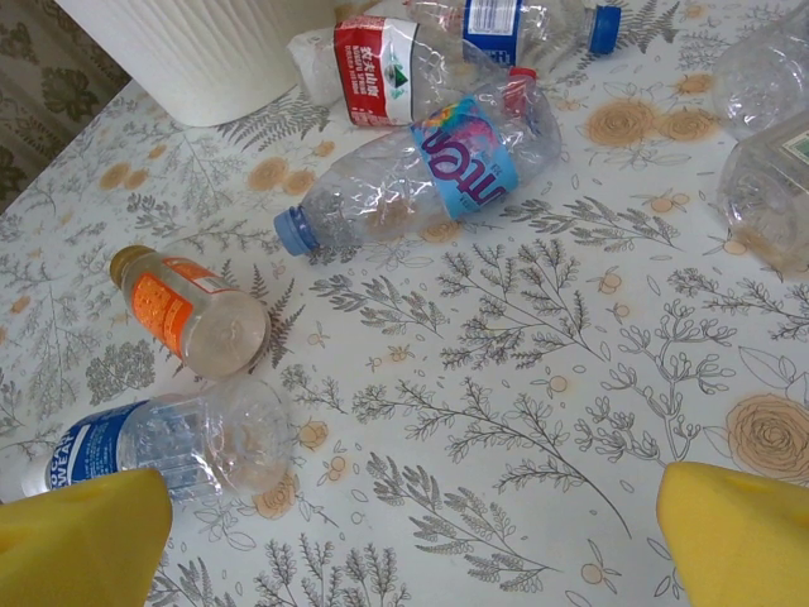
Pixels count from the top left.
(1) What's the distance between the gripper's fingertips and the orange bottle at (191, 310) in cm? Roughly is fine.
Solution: 24 cm.
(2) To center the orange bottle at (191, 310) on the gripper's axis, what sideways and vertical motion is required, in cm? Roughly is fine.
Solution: Left 13 cm; down 6 cm.
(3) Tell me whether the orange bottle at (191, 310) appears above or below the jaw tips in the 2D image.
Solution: Above.
